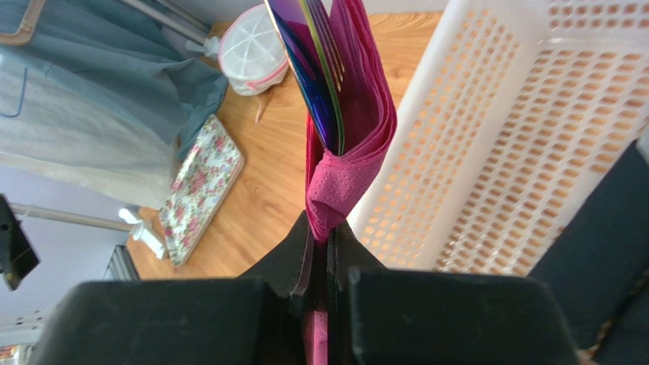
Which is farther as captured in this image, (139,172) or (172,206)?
(172,206)

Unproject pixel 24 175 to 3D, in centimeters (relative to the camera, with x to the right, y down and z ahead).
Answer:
(-68.4, -1.4, 74.9)

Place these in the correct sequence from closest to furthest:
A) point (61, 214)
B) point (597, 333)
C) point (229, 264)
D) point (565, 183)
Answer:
point (597, 333), point (565, 183), point (229, 264), point (61, 214)

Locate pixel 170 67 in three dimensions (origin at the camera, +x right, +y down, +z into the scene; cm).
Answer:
(-31.0, -23.5, 67.0)

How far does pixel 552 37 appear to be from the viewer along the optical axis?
0.308 m

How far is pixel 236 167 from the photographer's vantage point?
2.127 ft

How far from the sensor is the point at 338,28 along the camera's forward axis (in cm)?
9.3

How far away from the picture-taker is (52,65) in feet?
1.855

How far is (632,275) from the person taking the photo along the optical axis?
0.753 ft

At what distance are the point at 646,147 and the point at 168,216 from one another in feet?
2.798

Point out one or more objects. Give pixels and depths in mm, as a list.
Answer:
- rolled paper napkin (358,130): 102 mm
- slippery utensils (314,69): 94 mm

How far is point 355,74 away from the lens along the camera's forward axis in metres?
0.097

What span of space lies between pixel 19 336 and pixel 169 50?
699mm

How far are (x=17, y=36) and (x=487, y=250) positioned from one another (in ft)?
2.563

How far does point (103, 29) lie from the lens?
0.706 metres

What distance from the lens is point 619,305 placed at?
22.8 cm

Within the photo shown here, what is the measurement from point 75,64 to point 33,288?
2.339ft

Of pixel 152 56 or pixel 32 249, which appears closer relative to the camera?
pixel 32 249
